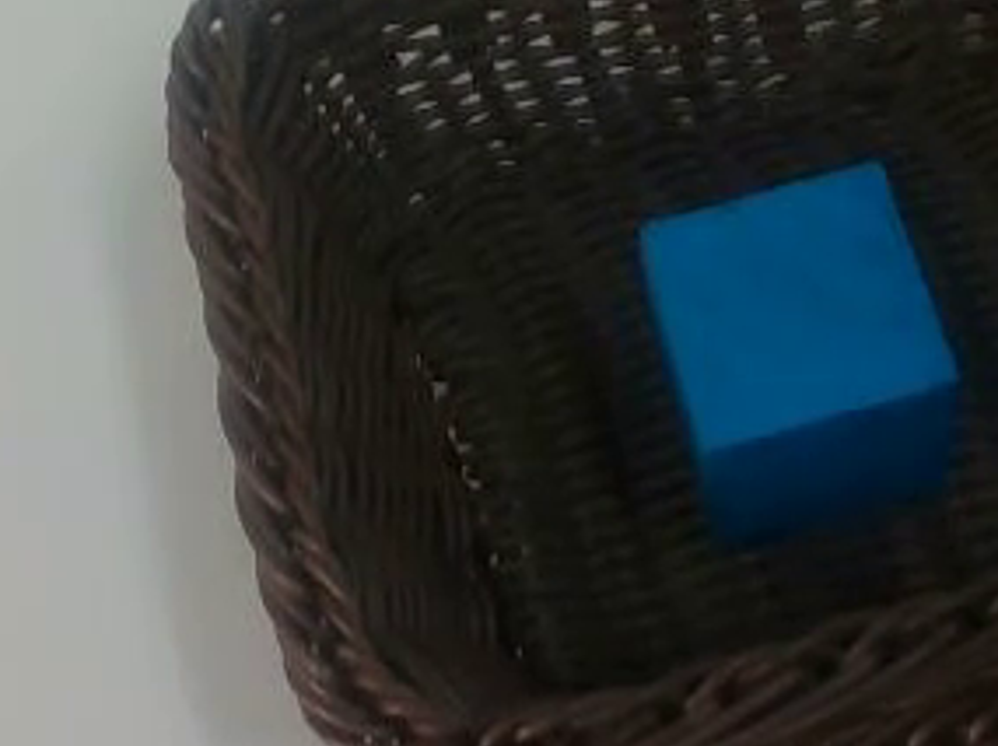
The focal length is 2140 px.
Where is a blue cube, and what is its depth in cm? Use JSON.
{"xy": [807, 344], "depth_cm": 39.6}
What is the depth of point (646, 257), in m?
0.406
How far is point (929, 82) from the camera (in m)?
0.490
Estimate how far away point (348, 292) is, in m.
0.446
